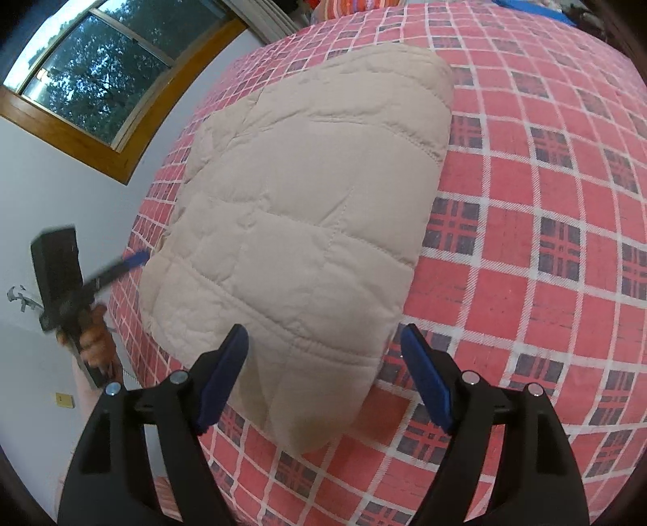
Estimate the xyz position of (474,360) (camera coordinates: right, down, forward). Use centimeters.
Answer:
(10.2, 6.4, 13.8)

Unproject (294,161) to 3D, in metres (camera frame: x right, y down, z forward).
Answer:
(-0.024, -0.080, 0.176)

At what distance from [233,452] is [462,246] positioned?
0.331m

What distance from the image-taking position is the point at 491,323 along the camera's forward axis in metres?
0.140

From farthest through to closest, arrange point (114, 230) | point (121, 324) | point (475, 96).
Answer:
point (114, 230) > point (121, 324) > point (475, 96)

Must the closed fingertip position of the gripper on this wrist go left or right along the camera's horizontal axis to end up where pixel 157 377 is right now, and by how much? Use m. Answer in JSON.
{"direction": "left", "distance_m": 0.307}

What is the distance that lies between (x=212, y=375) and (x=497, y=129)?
28.2 cm

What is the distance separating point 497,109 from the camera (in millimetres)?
169

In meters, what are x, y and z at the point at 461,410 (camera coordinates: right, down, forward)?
(0.045, 0.048, 0.063)

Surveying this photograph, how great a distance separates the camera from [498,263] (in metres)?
0.148

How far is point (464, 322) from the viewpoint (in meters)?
0.150

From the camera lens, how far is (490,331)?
0.454 feet

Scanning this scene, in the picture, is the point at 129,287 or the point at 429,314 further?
the point at 129,287

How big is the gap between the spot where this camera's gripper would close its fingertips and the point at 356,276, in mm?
39

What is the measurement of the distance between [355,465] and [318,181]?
0.745ft

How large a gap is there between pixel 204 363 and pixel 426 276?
155 mm

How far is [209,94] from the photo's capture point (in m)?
0.702

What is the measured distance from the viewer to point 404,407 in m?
0.156

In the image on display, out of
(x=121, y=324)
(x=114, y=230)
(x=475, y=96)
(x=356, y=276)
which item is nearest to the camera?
(x=356, y=276)

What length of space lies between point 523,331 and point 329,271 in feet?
0.469

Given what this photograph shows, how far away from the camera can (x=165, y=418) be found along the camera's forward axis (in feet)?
0.176

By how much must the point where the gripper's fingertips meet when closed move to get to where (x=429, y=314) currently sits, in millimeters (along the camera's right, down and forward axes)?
(73, -2, 36)

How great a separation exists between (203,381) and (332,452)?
160 millimetres

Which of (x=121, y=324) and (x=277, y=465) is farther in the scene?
(x=121, y=324)

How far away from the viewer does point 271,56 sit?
541 millimetres

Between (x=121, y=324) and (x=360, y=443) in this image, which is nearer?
(x=360, y=443)

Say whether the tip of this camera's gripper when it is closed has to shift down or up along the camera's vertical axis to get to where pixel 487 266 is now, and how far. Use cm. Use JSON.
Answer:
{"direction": "up", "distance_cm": 3.6}
